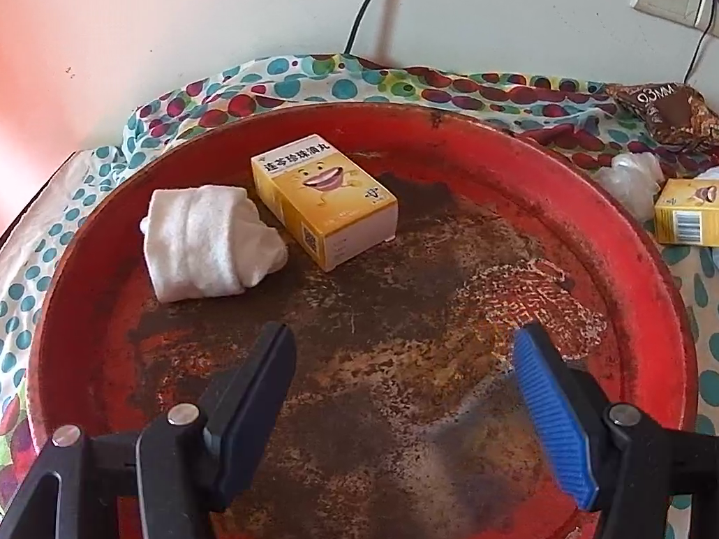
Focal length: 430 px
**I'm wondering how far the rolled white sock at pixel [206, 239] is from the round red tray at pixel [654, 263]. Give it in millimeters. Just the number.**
227

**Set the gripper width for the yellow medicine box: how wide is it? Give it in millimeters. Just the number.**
57

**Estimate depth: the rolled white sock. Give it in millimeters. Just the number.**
186

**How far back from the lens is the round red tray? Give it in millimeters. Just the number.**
199

